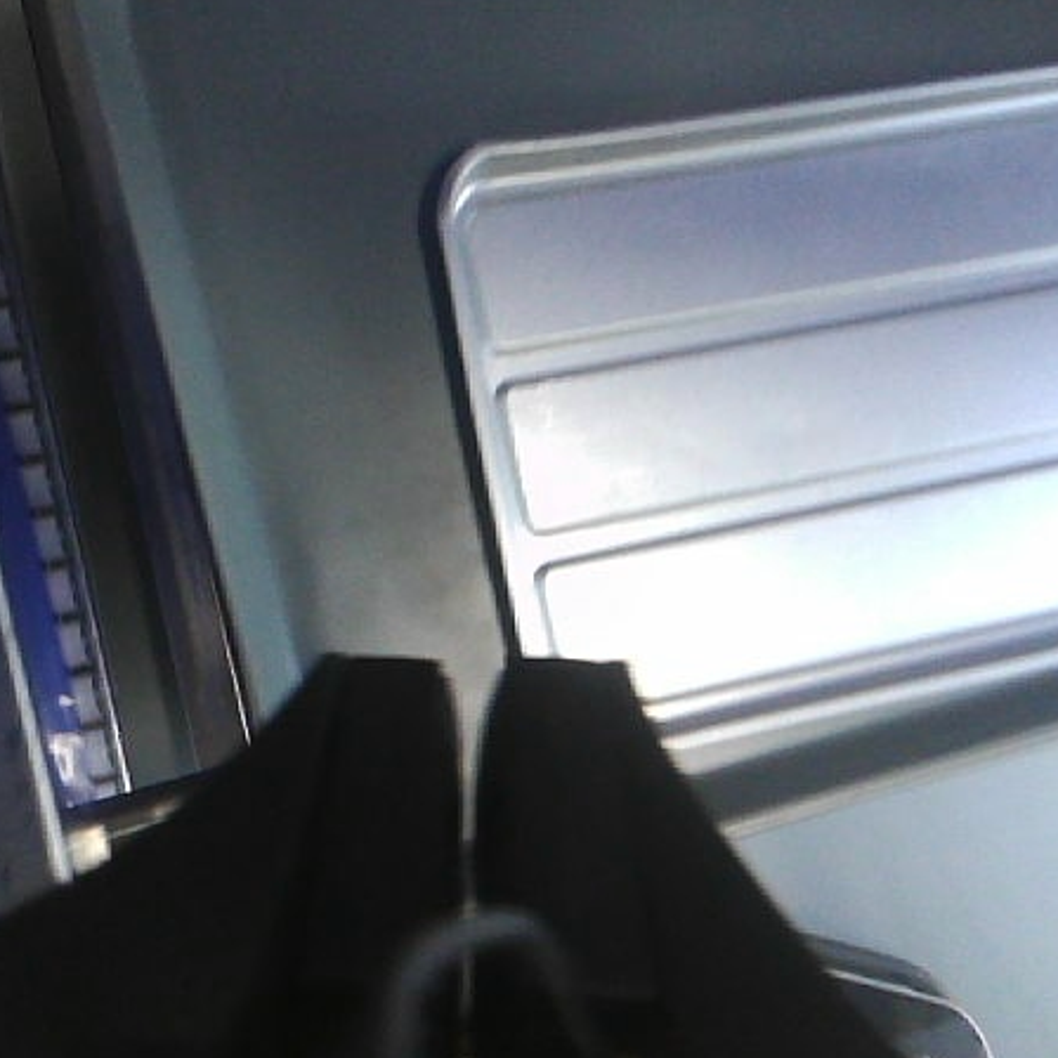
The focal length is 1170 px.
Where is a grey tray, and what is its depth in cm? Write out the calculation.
Location: (851, 386)
Endpoints: (831, 103), (912, 685)
Apparent span = √((912 - 831)² + (685 - 103)²) = 588 px
Physical span ≈ 14.4 cm
Distance = focal length × physical span / apparent span = 1170 × 14.4 / 588 = 28.7 cm
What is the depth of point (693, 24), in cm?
28.4
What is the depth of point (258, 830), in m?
0.08
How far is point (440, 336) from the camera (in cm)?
26.0
